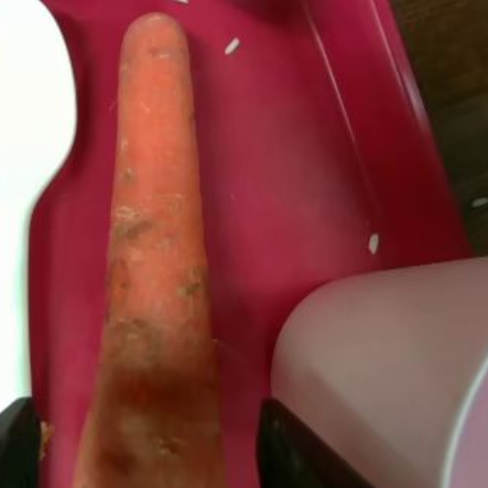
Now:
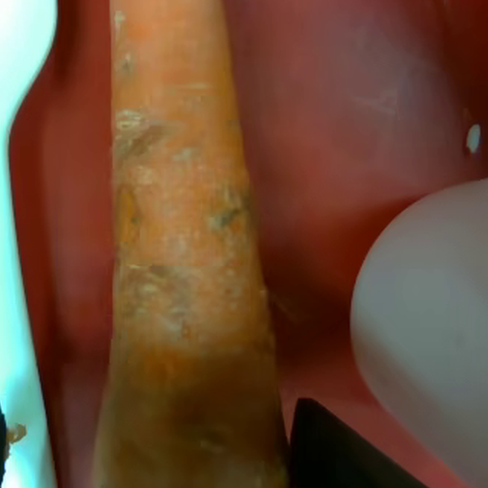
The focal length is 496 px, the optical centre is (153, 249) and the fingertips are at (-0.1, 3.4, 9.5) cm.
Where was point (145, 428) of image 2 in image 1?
[120, 441]
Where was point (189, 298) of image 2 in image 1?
[160, 345]
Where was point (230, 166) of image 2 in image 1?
[195, 253]
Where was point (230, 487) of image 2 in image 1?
[181, 485]
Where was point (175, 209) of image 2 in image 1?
[155, 280]
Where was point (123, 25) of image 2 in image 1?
[127, 147]
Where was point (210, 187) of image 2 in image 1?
[180, 267]
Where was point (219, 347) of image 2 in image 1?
[179, 383]
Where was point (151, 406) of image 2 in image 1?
[125, 424]
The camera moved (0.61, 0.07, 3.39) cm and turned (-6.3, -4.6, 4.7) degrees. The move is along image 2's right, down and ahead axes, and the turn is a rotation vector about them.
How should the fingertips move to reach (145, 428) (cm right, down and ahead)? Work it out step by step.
In image 1: (120, 441)
Lens distortion: small
Corrected for the turn = (120, 441) rotated by (6.3, 4.6, -4.7) degrees = (173, 381)
Shift in y = 381 - 428 = -47 px
Pixels from centre = 381 - 249 = 132 px
Depth = (focal length · move down - pixels from centre · move ahead) / shift = (496 · 0.07 - 132 · 3.39) / (-47) = (34.72 - 447.48) / (-47) = -412.76 / (-47) = 8.8 cm
Right of the camera = (x - centre x) · depth / focal length = (145 - 153) · 8.8 / 496 = -0.1 cm
Down from the camera = (y - centre y) · depth / focal length = (428 - 249) · 8.8 / 496 = 3.2 cm
From the fingertips = (right, down, depth) - fingertips = (-0.1, 3.2, 8.8) - (-0.1, 3.4, 9.5) = (0.0, -0.2, -0.7) cm
Between the fingers? yes
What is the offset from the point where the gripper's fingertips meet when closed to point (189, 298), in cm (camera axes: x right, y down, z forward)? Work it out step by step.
In image 1: (160, 345)
Lens distortion: small
Corrected for the turn = (160, 345) rotated by (6.3, 4.6, -4.7) degrees = (205, 287)
Shift in x = 205 - 189 = 16 px
Pixels from centre = 205 - 153 = 52 px
Depth = (focal length · move right - pixels from centre · move ahead) / shift = (496 · 0.61 - 52 · 3.39) / 16 = (302.56 - 176.28) / 16 = 126.28 / 16 = 7.9 cm
Right of the camera = (x - centre x) · depth / focal length = (189 - 153) · 7.9 / 496 = 0.6 cm
Down from the camera = (y - centre y) · depth / focal length = (298 - 249) · 7.9 / 496 = 0.8 cm
From the fingertips = (right, down, depth) - fingertips = (0.6, 0.8, 7.9) - (-0.1, 3.4, 9.5) = (0.7, -2.6, -1.6) cm
Between the fingers? no
